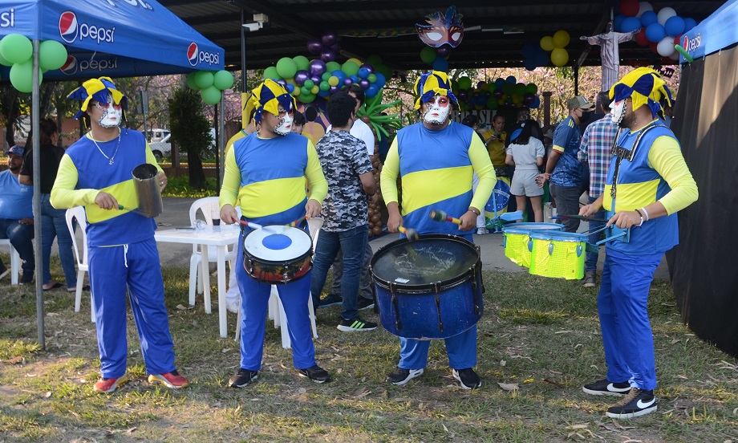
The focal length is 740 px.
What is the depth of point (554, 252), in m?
3.932
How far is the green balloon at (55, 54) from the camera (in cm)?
506.6
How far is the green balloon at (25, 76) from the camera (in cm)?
499.2
